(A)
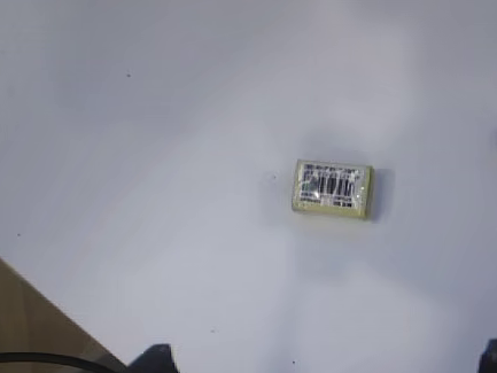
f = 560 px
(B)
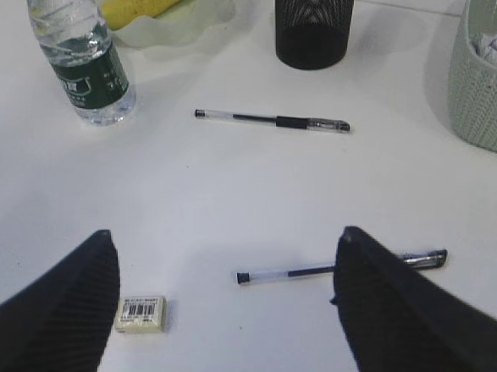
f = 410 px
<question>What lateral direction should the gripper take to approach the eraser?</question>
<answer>left</answer>
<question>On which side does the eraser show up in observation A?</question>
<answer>right</answer>
